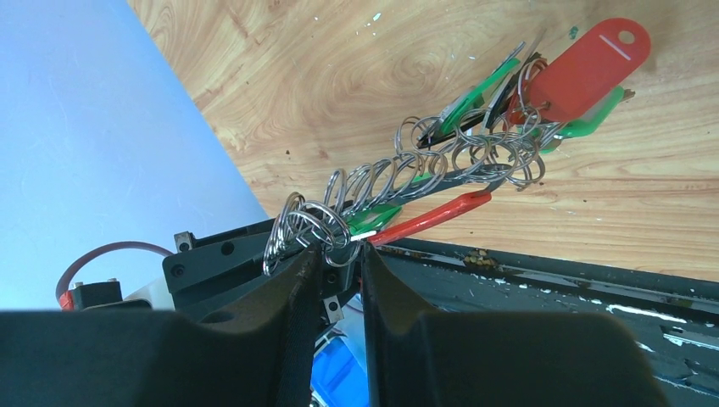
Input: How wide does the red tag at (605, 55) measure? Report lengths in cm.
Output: Approx. 2.3 cm
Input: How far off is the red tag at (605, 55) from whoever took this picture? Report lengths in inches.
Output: Approx. 5.5 in
